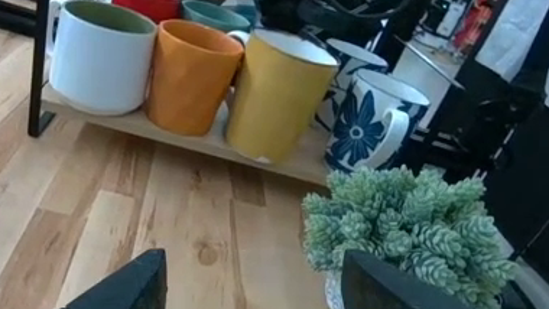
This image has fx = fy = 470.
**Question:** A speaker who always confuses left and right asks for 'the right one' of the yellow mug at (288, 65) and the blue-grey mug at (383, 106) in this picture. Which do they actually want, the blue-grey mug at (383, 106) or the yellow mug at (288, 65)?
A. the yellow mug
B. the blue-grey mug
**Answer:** A.

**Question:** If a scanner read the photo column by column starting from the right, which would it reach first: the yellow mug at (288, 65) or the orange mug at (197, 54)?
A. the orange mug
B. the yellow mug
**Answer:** B.

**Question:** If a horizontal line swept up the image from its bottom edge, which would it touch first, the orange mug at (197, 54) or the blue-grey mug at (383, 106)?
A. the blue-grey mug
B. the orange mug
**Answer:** A.

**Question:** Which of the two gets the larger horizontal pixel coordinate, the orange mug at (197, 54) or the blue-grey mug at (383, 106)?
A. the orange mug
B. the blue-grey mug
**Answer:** B.

